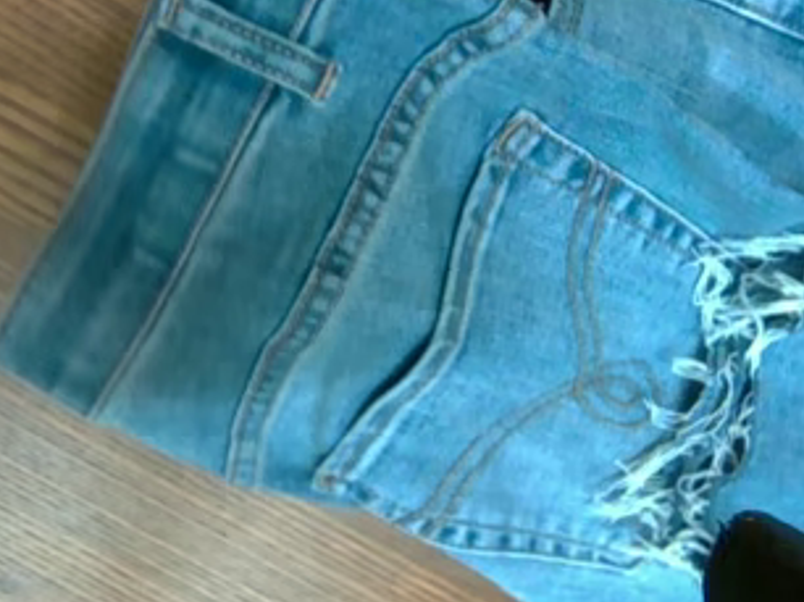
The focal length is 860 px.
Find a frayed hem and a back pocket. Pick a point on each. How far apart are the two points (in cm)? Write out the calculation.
Frayed hem: pixel (705, 398), depth ≈ 29.5 cm
Back pocket: pixel (524, 371), depth ≈ 28.5 cm
Difference across the image ≈ 6.7 cm
Depth difference = 29.5 − 28.5 = 1.0 cm
Distance = √(difference across the image² + depth difference²) = √(6.7² + 1.0²) = 6.8 cm
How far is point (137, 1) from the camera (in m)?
0.28
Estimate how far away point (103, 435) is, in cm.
30.6
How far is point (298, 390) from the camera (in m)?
0.29
